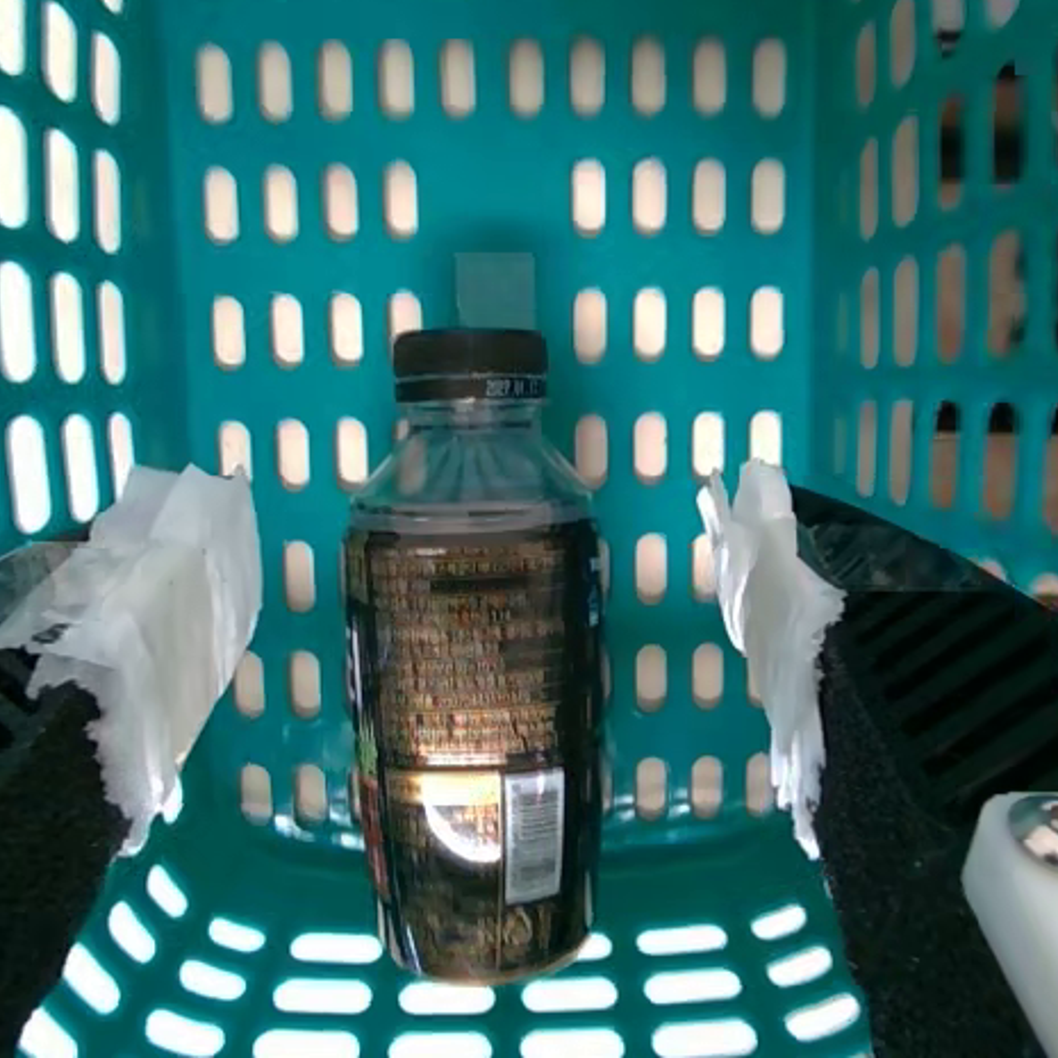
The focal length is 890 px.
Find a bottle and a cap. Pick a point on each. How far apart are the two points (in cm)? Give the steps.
Bottle: pixel (474, 563), depth ~ 20.8 cm
Cap: pixel (442, 365), depth ~ 21.9 cm
Gap in the image plane ~ 4.9 cm
Depth gap = 21.9 - 20.8 = 1.1 cm
Total distance = sqrt(gap in the image plane**2 + depth gap**2) = sqrt(4.9**2 + 1.1**2) = 5.0 cm
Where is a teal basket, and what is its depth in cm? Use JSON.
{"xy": [139, 215], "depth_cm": 24.6}
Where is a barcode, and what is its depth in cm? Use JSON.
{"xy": [533, 795], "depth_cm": 21.5}
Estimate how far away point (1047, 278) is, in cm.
17.0
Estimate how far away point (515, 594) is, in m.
0.21
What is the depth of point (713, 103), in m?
0.26
